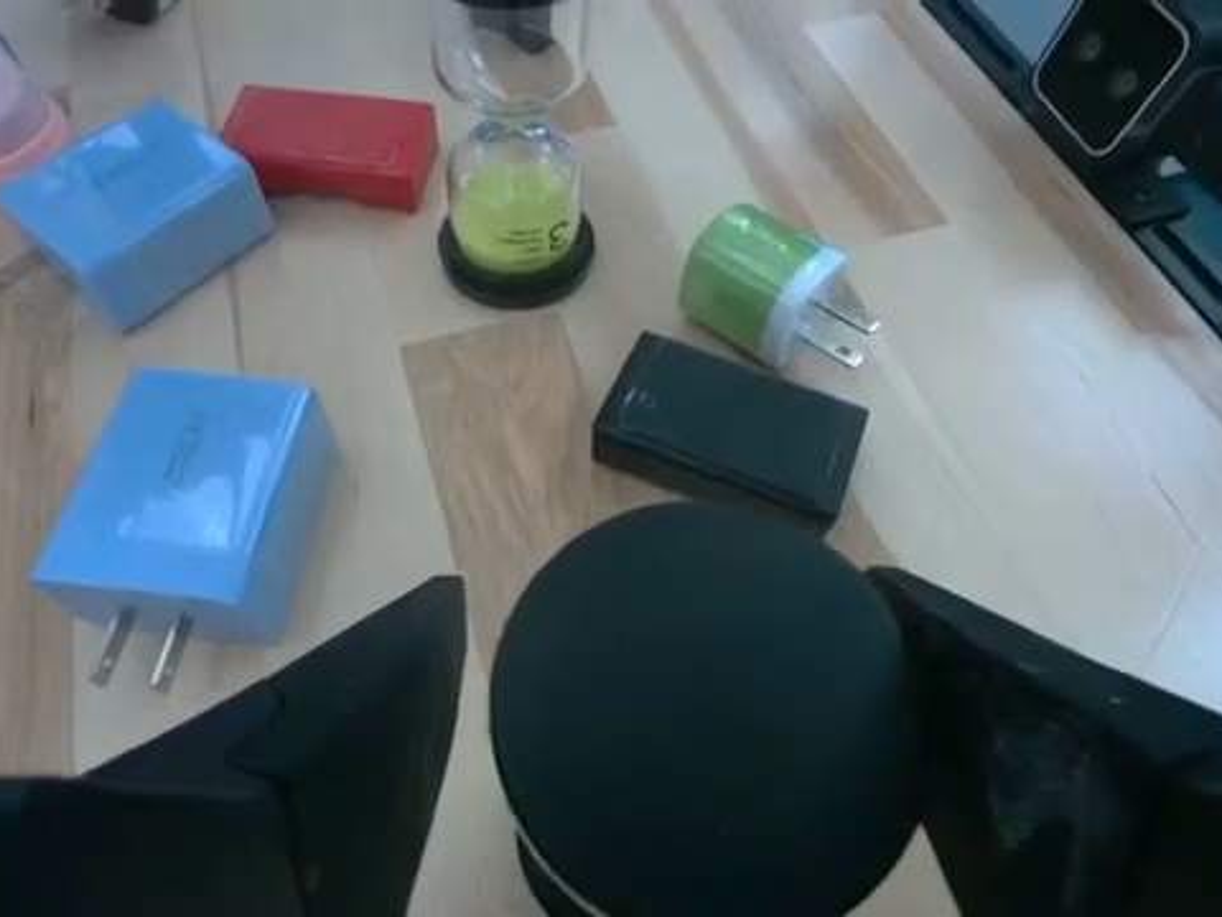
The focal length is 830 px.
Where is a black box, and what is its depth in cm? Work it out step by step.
Pixel: (731, 426)
Endpoints: (610, 392), (850, 478)
Size in pixels = sqrt((850 - 610)^2 + (478 - 392)^2) = 255 px
Real size: about 6.1 cm
Distance = focal length * real size / size in pixels = 830 * 6.1 / 255 = 19.9 cm
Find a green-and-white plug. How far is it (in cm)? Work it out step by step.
Pixel: (767, 276)
Endpoints: (748, 353), (809, 235)
Size in pixels = sqrt((809 - 748)^2 + (353 - 235)^2) = 133 px
Real size: about 3.4 cm
Distance = focal length * real size / size in pixels = 830 * 3.4 / 133 = 21.2 cm
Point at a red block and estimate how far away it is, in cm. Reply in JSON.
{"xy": [329, 146], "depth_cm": 24.9}
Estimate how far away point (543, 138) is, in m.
0.216
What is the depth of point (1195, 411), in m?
0.226
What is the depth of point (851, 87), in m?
0.296
